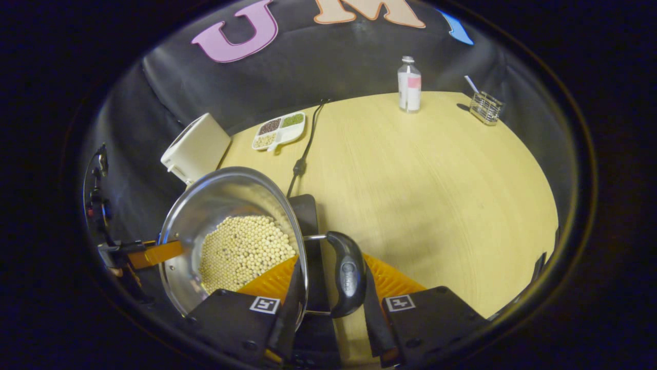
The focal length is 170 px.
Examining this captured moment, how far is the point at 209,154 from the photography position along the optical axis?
1.288ft

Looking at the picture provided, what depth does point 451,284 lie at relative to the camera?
0.140 metres

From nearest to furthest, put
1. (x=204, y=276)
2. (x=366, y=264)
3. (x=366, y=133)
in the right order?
(x=366, y=264) < (x=204, y=276) < (x=366, y=133)

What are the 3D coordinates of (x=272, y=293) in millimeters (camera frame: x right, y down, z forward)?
(-37, 77, 82)

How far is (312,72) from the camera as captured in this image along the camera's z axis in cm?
42.0

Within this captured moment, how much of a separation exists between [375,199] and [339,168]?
0.098 metres

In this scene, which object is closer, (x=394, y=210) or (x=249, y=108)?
(x=394, y=210)

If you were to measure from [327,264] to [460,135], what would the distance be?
420 mm

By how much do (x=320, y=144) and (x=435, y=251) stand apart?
326mm

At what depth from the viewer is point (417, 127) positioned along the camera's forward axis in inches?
12.86

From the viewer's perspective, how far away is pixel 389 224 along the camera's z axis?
22.3 cm

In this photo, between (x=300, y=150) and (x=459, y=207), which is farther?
(x=300, y=150)

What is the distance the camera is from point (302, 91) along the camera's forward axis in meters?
0.482

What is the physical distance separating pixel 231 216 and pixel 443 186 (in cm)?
35.9

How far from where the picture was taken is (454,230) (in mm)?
187

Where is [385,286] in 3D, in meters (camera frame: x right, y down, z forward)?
(0.038, 0.075, 0.089)

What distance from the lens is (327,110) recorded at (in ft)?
1.474

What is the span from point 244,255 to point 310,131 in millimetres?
352

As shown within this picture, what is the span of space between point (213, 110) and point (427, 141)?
0.736 meters

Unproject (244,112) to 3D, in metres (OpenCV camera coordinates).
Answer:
(-0.332, -0.338, 0.514)

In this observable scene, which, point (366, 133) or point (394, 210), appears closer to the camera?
point (394, 210)

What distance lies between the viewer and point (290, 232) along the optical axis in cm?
18.9

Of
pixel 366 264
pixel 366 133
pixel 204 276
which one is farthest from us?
pixel 366 133
